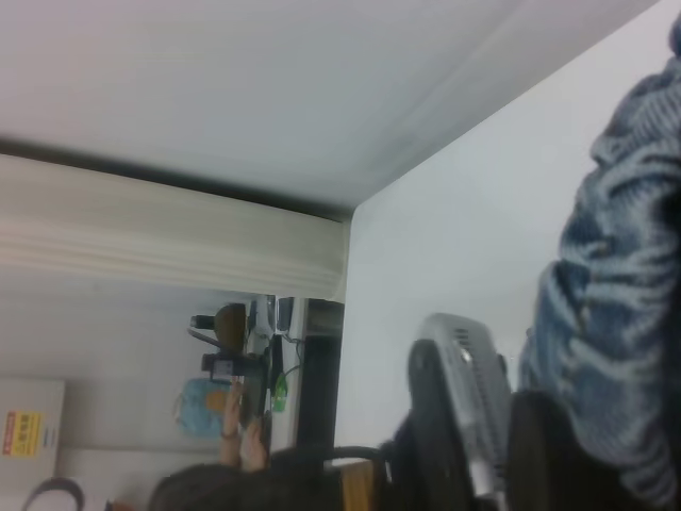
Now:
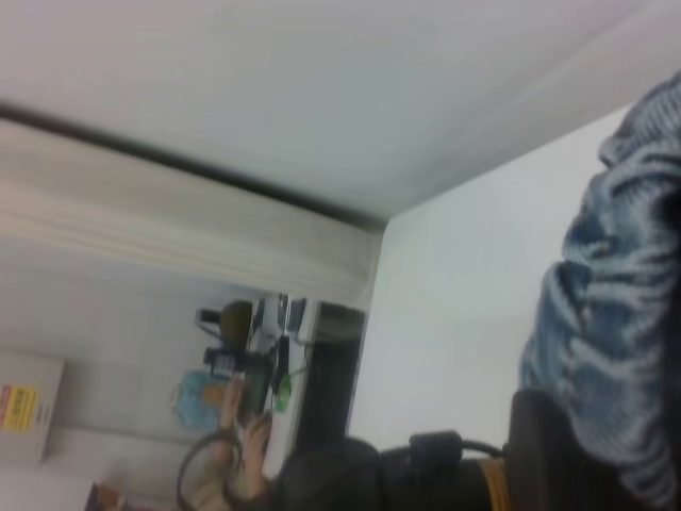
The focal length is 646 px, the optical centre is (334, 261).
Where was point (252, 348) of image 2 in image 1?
[249, 350]
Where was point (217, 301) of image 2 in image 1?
[210, 307]
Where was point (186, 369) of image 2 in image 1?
[186, 378]
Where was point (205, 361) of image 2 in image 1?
[204, 368]
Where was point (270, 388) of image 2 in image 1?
[268, 388]
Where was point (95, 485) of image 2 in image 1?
[108, 504]
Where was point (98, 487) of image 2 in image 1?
[112, 505]
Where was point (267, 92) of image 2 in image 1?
[209, 93]
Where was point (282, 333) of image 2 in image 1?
[274, 333]
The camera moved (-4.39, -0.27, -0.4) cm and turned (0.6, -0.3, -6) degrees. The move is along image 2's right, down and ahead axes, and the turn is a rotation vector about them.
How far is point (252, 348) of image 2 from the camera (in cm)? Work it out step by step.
In image 1: (249, 350)
Lens distortion: small
Corrected for the turn = (249, 350) rotated by (-0.6, 0.3, 6) degrees = (243, 348)
Disparity in x = 243 - 252 = -9 px, too small to triangulate
Depth by eye ≈ 282.9 cm
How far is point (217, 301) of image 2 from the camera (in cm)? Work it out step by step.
In image 1: (210, 307)
Lens distortion: small
Corrected for the turn = (210, 307) rotated by (-0.6, 0.3, 6) degrees = (209, 301)
Disparity in x = 209 - 217 = -8 px, too small to triangulate
Depth by eye ≈ 363.5 cm
